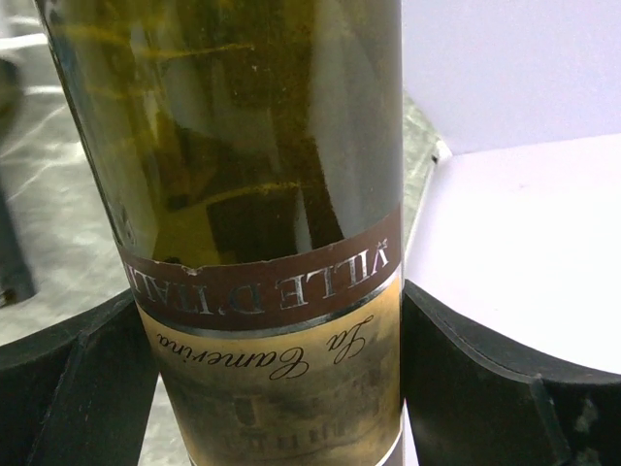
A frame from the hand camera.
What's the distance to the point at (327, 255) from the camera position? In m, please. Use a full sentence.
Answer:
The point at (327, 255) lies at roughly 0.080 m from the camera.
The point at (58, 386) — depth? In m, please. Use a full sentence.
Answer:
From where the picture was taken, the point at (58, 386) is about 0.074 m away.
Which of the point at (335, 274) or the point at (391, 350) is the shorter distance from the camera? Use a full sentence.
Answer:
Looking at the point at (335, 274) and the point at (391, 350), what sits nearer the lens is the point at (335, 274).
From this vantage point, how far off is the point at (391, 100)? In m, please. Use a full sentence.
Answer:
From where the picture was taken, the point at (391, 100) is about 0.085 m away.
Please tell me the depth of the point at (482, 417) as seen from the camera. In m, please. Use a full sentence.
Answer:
The distance between the lens and the point at (482, 417) is 0.074 m.
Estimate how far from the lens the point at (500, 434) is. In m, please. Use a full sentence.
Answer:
Measured from the camera, the point at (500, 434) is 0.067 m away.
